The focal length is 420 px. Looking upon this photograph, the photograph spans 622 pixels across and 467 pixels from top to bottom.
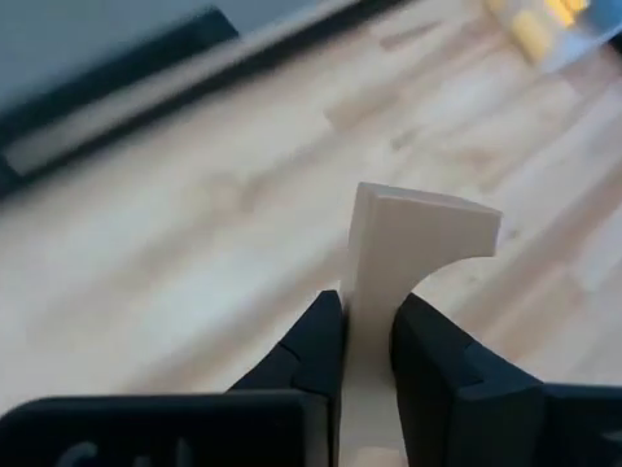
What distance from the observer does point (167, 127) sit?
0.423 m

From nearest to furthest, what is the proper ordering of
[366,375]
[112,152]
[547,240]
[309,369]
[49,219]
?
[309,369]
[366,375]
[49,219]
[112,152]
[547,240]

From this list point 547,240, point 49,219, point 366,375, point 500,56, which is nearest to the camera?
point 366,375

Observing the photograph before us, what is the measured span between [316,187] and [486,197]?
19.3cm

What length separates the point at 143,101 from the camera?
415 mm

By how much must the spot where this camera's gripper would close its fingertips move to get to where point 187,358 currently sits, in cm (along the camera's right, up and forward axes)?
(-12.0, -8.9, 25.7)

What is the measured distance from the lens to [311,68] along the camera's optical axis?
0.473m

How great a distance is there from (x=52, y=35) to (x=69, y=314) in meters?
0.284

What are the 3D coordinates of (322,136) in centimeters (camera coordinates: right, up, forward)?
(1.2, 10.3, 45.0)

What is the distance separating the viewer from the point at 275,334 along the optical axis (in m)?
0.385

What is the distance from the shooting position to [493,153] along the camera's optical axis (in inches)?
18.96

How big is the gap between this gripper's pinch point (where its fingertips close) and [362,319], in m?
0.014

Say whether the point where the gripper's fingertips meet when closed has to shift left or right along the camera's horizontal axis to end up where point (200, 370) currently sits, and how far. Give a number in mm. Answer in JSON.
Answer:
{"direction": "left", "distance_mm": 109}

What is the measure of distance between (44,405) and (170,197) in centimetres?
38.7

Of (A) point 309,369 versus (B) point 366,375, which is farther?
(B) point 366,375

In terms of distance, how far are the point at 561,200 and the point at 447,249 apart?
0.470 metres

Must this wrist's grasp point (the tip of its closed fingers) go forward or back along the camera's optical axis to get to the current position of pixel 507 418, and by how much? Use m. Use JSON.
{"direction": "back", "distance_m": 0.063}

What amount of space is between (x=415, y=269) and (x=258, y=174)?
347 millimetres

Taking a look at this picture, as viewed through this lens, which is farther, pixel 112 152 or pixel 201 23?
pixel 201 23

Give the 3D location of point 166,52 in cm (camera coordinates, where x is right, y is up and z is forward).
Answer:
(-15.1, 18.9, 44.1)

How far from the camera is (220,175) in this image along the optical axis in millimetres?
419

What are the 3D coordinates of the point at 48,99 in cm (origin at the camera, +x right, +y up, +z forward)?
(-25.3, 12.9, 40.8)

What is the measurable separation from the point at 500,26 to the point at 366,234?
57.3cm

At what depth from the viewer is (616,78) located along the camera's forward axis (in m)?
0.550

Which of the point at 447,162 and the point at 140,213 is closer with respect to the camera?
the point at 140,213

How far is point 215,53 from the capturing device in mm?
448

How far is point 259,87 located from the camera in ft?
1.490
